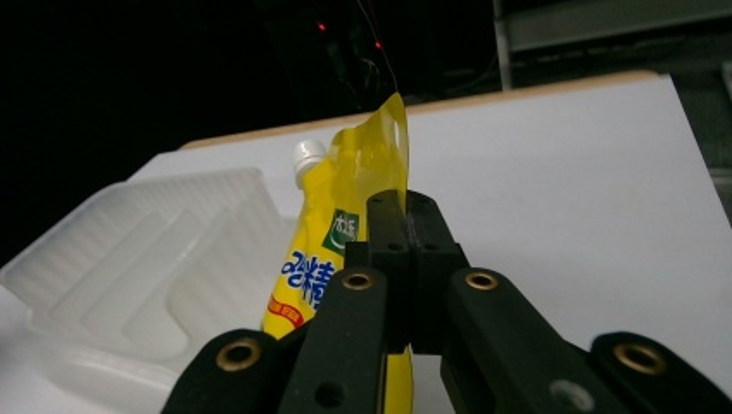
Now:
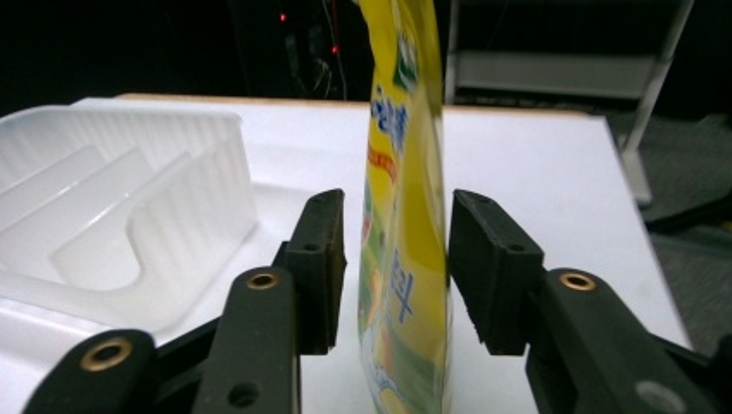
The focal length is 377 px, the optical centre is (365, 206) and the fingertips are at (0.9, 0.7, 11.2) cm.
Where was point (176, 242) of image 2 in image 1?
[218, 302]
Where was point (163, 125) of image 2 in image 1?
[203, 185]
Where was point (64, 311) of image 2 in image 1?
[150, 368]
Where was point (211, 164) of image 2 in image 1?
[248, 212]
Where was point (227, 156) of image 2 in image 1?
[259, 202]
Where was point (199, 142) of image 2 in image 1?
[234, 195]
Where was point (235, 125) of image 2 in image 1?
[257, 177]
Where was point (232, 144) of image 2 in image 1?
[260, 192]
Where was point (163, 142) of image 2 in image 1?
[206, 200]
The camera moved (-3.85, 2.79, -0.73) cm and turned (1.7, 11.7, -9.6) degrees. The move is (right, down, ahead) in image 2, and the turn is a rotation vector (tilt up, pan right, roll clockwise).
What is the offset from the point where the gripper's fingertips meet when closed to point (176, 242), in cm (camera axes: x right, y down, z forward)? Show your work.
In image 1: (218, 302)
Lens distortion: small
With the camera's turn undone = (218, 302) rotated by (-1.7, -11.7, 9.6) degrees = (101, 290)
Disparity in x = 101 - 176 = -75 px
Pixels from centre = 101 - 365 = -264 px
Depth = (focal length · move right - pixels from centre · move ahead) / disparity = (377 · (-3.85) - (-264) · (-0.73)) / (-75) = (-1451.45 - 192.72) / (-75) = -1644.17 / (-75) = 21.9 cm
Right of the camera = (x - centre x) · depth / focal length = (176 - 365) · 21.9 / 377 = -11.0 cm
Down from the camera = (y - centre y) · depth / focal length = (242 - 206) · 21.9 / 377 = 2.1 cm
From the fingertips = (right, down, depth) - fingertips = (-11.0, 2.1, 21.9) - (0.9, 0.7, 11.2) = (-11.9, 1.4, 10.7) cm
If I closed now, would that point be between the fingertips? no
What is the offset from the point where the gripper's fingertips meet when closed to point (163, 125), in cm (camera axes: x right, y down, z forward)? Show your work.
In image 1: (203, 185)
Lens distortion: small
With the camera's turn undone = (203, 185) rotated by (-1.7, -11.7, 9.6) degrees = (108, 158)
Disparity in x = 108 - 163 = -55 px
Pixels from centre = 108 - 365 = -257 px
Depth = (focal length · move right - pixels from centre · move ahead) / disparity = (377 · (-3.85) - (-257) · (-0.73)) / (-55) = (-1451.45 - 187.61) / (-55) = -1639.06 / (-55) = 29.8 cm
Right of the camera ≈ -16.1 cm
Down from the camera ≈ -6.5 cm
From the fingertips = (right, down, depth) - fingertips = (-16.1, -6.5, 29.8) - (0.9, 0.7, 11.2) = (-17.0, -7.2, 18.6) cm
If I closed now, would that point be between the fingertips? no
